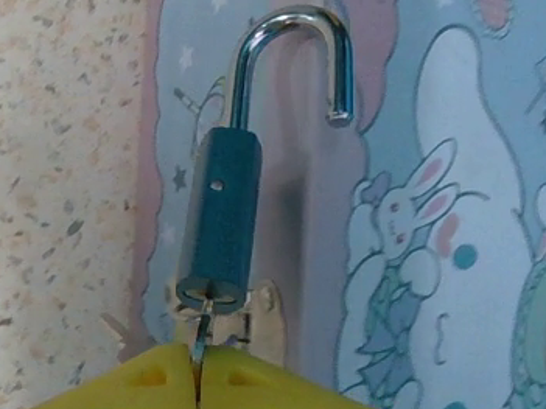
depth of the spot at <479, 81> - 5.3 inches
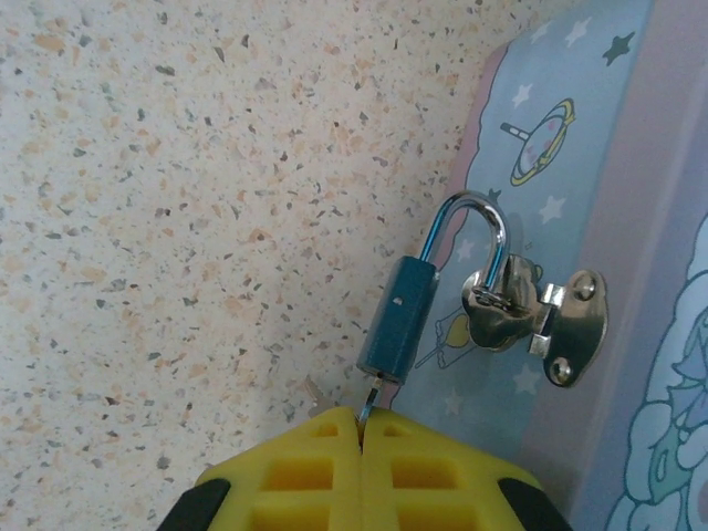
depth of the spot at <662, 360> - 2.4 inches
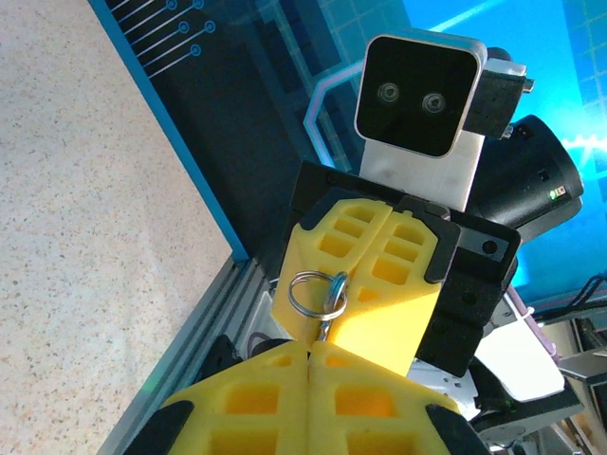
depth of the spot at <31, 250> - 12.6 inches
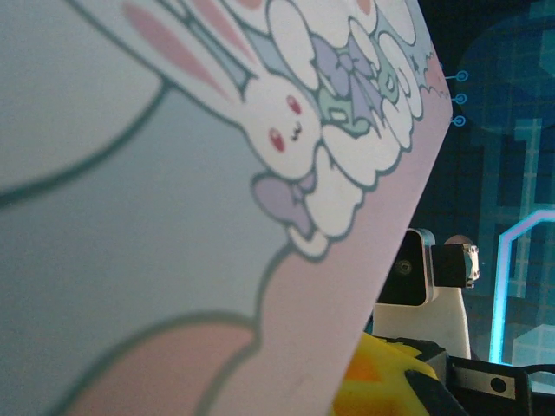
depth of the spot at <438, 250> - 7.1 inches
